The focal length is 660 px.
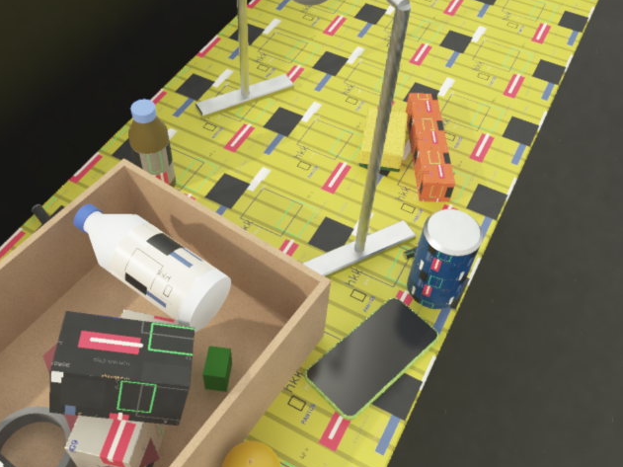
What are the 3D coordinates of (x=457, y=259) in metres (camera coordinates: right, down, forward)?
(0.161, 0.028, 0.737)

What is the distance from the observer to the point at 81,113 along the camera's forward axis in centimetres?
108.5

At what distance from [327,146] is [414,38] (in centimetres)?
31.4

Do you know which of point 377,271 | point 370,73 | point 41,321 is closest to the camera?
point 41,321

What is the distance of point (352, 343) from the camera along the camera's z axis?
783 mm

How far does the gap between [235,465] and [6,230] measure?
0.61 meters

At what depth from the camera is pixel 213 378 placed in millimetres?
718

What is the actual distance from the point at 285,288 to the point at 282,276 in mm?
21

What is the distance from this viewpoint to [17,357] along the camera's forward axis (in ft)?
2.47

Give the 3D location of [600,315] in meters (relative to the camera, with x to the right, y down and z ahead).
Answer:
(0.781, 0.222, 1.828)

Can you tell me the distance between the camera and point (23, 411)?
27.18 inches

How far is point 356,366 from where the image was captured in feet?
2.51

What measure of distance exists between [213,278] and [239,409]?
13.0 centimetres

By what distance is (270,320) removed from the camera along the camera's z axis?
80.1cm

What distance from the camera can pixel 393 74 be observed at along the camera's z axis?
630 millimetres

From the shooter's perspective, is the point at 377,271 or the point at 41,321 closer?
the point at 41,321

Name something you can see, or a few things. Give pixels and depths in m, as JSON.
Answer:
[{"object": "sponge", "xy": [392, 141], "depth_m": 0.953}, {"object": "box", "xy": [428, 148], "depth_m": 0.941}, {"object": "phone", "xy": [370, 357], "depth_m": 0.772}]

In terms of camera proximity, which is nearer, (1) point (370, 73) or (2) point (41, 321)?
(2) point (41, 321)
